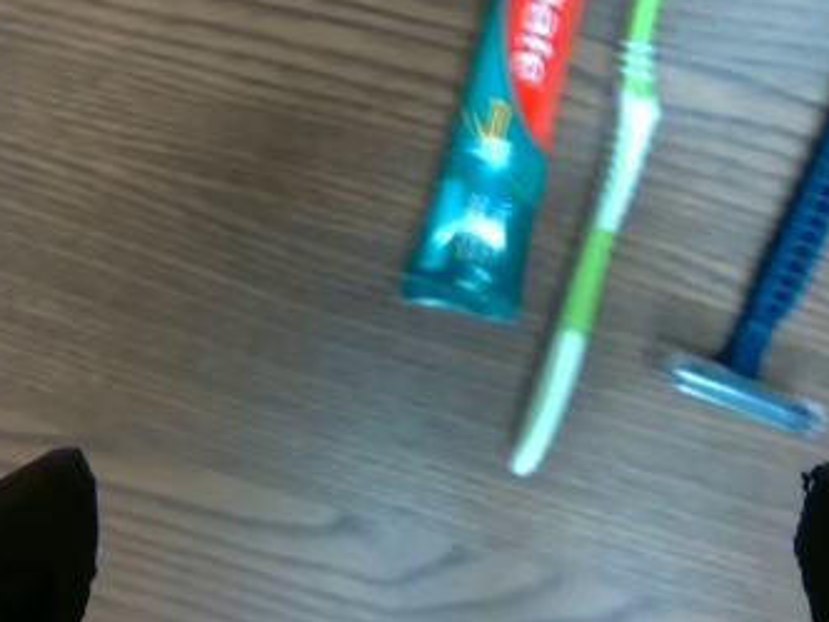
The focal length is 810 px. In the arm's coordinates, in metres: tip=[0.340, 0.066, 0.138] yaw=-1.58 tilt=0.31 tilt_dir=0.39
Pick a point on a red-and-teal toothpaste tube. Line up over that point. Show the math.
Red-and-teal toothpaste tube: at (470, 253)
Going straight down, the gripper lands at: (508, 246)
Offset right in the picture ≈ -0.011 m
Offset up in the picture ≈ -0.002 m
Picture right, in the arm's axes = (cos(yaw), sin(yaw)) = (cos(-1.58), sin(-1.58)) = (-0.009, -1.000)
Picture up, in the arm's axes = (-sin(yaw), cos(yaw)) = (1.000, -0.009)
Move = offset right × picture right + offset up × picture up = -0.011 × (-0.009, -1.000) + (-0.002) × (1.000, -0.009) = (-0.002, 0.011) m
Target = tip + move = (0.340, 0.066) + (-0.002, 0.011) = (0.338, 0.077) m
Length of the move = √((-0.002)² + 0.011²) = 0.011 m
Lined up to begin with (within 0.02 m)? 0.011 < 0.02, so yes
